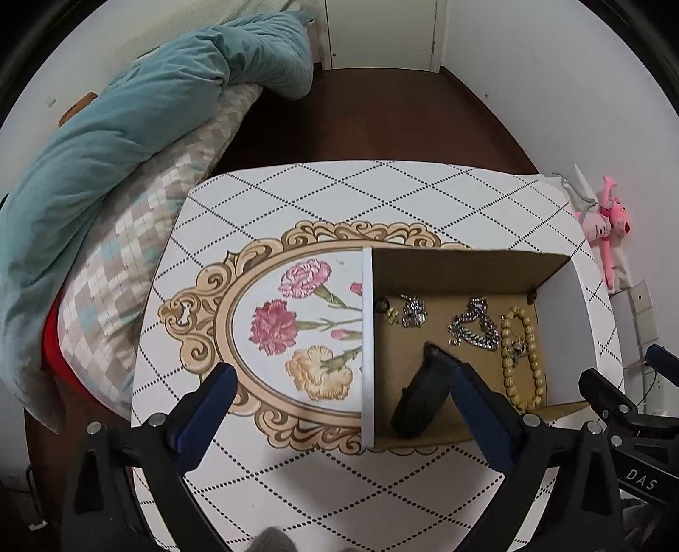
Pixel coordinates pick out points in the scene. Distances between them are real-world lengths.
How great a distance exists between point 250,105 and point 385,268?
643mm

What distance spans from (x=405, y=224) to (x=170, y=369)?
0.906 ft

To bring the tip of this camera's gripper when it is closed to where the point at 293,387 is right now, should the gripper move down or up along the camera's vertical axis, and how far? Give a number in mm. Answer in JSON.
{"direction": "down", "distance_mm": 44}

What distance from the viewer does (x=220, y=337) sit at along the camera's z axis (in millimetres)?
215

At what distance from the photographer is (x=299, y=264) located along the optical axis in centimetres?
24.2

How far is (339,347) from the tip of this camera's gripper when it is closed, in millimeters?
78

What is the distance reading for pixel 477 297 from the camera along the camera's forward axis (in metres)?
0.211

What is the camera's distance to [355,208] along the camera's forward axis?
0.875 ft

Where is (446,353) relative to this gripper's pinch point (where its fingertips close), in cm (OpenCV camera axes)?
(6.7, 0.7, 2.3)

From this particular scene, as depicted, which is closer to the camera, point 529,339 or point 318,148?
point 529,339

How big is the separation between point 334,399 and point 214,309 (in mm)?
138

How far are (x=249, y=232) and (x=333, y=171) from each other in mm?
124

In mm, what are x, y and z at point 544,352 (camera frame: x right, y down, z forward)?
(188, 59, 183)

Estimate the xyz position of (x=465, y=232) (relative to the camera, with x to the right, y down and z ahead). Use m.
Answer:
(0.130, -0.059, 0.249)

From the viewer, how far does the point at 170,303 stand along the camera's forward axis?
232 millimetres

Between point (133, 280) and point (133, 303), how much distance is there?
0.029 metres

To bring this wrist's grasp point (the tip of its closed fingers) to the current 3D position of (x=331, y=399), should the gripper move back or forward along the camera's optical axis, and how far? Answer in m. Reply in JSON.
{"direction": "forward", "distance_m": 0.059}

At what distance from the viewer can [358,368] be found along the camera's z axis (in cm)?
20.0

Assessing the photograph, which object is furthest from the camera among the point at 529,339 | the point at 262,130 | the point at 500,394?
the point at 262,130

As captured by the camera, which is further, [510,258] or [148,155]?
[148,155]

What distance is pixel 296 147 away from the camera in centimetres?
101.7

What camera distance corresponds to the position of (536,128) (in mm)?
719

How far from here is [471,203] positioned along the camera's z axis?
0.872 feet

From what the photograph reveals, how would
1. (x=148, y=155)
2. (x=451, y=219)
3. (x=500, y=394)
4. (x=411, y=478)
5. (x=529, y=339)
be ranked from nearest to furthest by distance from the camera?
1. (x=500, y=394)
2. (x=411, y=478)
3. (x=529, y=339)
4. (x=451, y=219)
5. (x=148, y=155)

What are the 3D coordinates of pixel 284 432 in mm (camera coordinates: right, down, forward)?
(-45, 113, 180)

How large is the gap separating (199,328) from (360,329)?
0.151 meters

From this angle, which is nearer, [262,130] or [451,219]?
[451,219]
